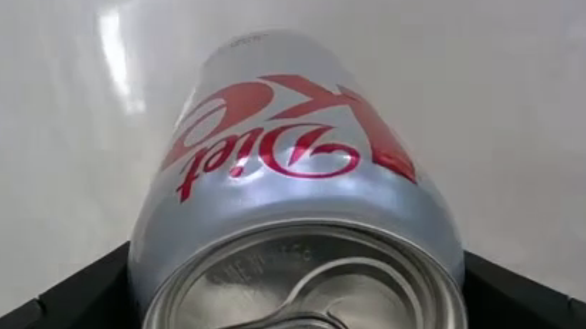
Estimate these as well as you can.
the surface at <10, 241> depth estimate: 26 centimeters.
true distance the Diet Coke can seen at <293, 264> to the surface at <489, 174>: 23 centimeters.
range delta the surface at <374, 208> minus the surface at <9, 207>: -17 centimeters.
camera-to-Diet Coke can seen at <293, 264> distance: 8 centimeters.
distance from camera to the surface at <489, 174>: 28 centimeters.
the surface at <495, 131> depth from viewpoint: 27 centimeters.
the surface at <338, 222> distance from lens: 8 centimeters.
